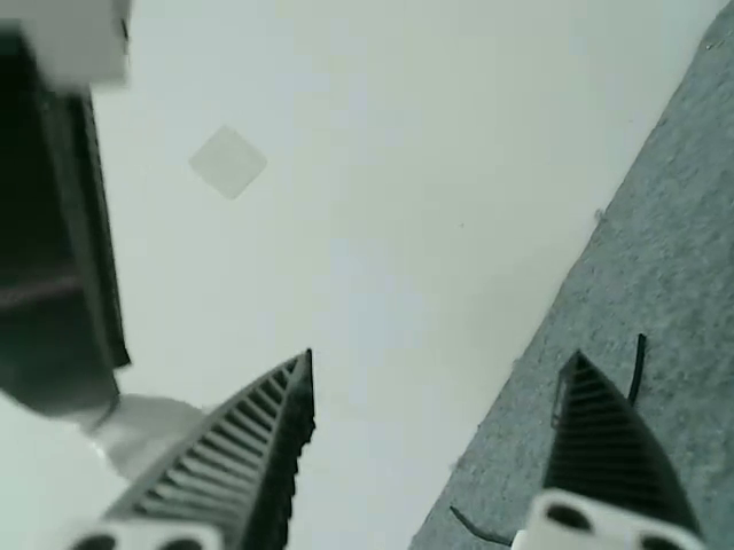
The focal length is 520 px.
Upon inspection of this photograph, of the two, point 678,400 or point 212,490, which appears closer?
point 212,490

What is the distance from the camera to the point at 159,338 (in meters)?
0.462

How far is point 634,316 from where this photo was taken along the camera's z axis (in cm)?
41.0

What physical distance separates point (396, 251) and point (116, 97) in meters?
0.292

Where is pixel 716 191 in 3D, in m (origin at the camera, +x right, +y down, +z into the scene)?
(0.280, -0.067, 0.414)

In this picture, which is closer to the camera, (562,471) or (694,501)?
(562,471)

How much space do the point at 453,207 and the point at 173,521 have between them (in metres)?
0.484

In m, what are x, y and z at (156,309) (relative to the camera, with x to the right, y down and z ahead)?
(-0.186, 0.030, 0.463)

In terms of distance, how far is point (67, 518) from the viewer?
42.9 centimetres

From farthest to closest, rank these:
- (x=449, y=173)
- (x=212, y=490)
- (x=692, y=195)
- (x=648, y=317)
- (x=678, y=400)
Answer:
(x=449, y=173) > (x=692, y=195) > (x=648, y=317) > (x=678, y=400) > (x=212, y=490)

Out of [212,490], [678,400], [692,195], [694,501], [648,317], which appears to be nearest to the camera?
[212,490]

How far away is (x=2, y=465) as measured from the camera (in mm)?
424

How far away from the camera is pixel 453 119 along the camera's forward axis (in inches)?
21.25

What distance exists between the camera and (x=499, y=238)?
1.770 ft

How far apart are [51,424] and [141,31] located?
35.5 cm

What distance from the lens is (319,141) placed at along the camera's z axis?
508 millimetres

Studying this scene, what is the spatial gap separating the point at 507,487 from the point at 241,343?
0.852 ft

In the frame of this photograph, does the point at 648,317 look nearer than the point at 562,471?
No

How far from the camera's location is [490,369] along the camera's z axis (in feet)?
1.714

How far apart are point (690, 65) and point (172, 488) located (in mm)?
711

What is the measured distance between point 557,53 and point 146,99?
0.429 m

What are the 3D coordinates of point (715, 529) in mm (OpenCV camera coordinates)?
(171, 124, 251)

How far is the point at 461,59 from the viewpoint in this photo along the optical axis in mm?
547
